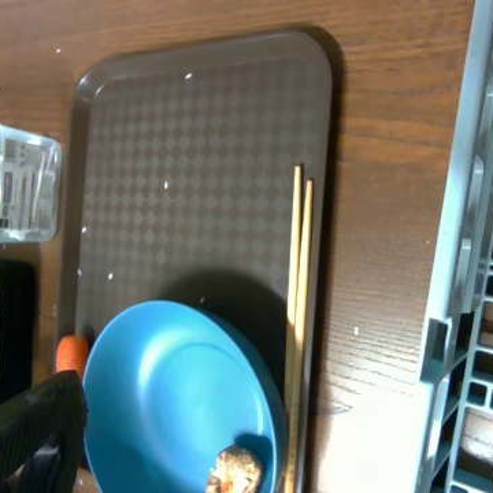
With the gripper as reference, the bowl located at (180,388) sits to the left.
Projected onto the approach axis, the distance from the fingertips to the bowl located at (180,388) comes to 234 millimeters.
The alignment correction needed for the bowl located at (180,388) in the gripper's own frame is 116 millimeters to the left and 210 millimeters down.
